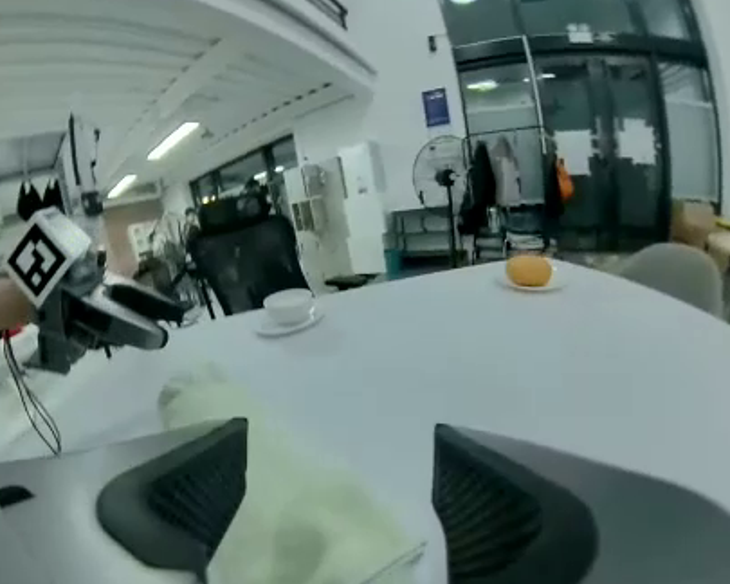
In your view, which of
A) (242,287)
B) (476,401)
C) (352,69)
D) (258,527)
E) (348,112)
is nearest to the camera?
(258,527)

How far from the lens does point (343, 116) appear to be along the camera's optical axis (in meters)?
3.213

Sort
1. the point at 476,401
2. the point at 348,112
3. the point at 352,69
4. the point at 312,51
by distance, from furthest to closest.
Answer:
the point at 348,112
the point at 352,69
the point at 312,51
the point at 476,401

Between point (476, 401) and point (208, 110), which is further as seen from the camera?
point (208, 110)

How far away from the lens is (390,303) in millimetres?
559

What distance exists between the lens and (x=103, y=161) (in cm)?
265.5

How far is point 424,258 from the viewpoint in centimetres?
338.8

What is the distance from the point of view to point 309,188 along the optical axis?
11.155 ft

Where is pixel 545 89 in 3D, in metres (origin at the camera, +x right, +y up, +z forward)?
(2.099, 2.291, 2.406)

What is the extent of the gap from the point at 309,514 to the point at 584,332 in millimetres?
414

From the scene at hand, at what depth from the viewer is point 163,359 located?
458mm

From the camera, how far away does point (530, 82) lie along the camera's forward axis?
2.428 m

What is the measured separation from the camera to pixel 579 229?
9.262ft

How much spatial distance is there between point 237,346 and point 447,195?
2566 millimetres

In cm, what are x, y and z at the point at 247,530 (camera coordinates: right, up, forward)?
(-8.8, -18.8, 15.9)

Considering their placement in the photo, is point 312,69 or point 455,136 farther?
point 455,136

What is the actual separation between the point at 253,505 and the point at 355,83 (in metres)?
3.557

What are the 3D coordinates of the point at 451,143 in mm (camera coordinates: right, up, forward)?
(1004, 1683, 2837)

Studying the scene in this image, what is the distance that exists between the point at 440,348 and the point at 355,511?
0.247m

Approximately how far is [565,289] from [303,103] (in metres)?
3.995

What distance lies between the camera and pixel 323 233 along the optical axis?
11.666ft

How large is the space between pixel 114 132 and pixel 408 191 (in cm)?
368.6

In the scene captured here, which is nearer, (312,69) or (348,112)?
(312,69)
